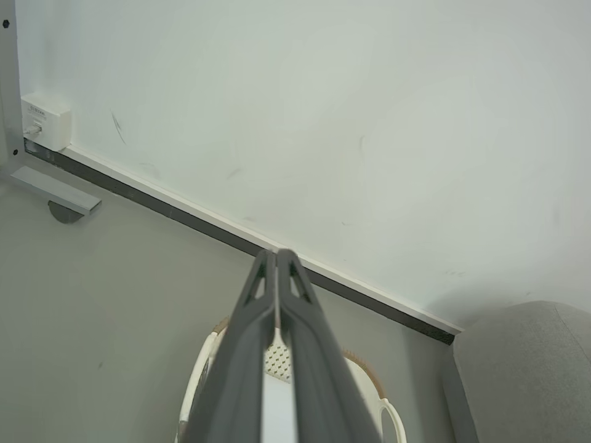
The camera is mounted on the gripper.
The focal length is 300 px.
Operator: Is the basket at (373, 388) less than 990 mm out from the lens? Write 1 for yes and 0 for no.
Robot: 1
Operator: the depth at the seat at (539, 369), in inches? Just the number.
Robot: 20.3
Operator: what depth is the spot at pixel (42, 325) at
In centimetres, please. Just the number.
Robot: 42.5
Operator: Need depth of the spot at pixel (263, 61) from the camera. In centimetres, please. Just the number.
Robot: 52.6
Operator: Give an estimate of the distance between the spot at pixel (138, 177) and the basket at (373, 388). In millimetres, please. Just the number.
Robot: 646
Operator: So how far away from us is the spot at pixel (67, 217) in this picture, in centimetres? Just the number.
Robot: 56.5
